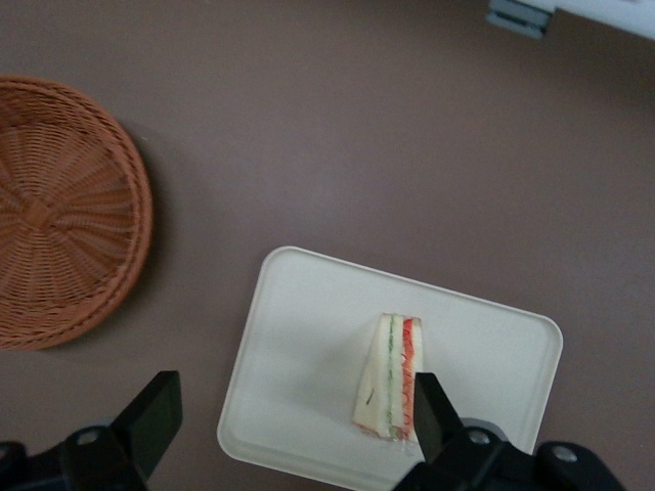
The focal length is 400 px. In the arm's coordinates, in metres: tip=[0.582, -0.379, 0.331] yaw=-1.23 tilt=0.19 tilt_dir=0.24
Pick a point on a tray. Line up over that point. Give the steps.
Tray: at (306, 358)
Going straight down, the gripper lands at: (314, 299)
Gap right in the picture ≈ -0.010 m
Gap up in the picture ≈ -0.072 m
Picture right, in the arm's axes = (cos(yaw), sin(yaw)) = (cos(-1.23), sin(-1.23)) = (0.334, -0.942)
Picture up, in the arm's axes = (-sin(yaw), cos(yaw)) = (0.942, 0.334)
Move = gap right × picture right + gap up × picture up = -0.010 × (0.334, -0.942) + (-0.072) × (0.942, 0.334) = (-0.071, -0.015) m
Target = tip + move = (0.582, -0.379) + (-0.071, -0.015) = (0.511, -0.394) m
Length of the move = √((-0.071)² + (-0.015)²) = 0.073 m
Lined up to begin with (within 0.02 m)? 0.073 ≥ 0.02, so no
